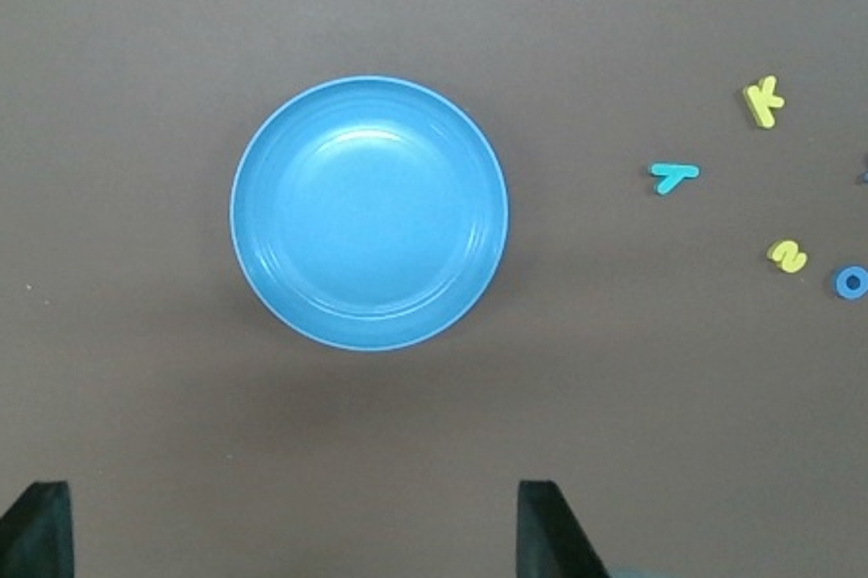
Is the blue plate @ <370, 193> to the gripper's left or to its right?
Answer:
right
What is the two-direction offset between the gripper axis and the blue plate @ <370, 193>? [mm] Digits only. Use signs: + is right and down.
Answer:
29, -42
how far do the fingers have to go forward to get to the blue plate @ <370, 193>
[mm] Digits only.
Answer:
394
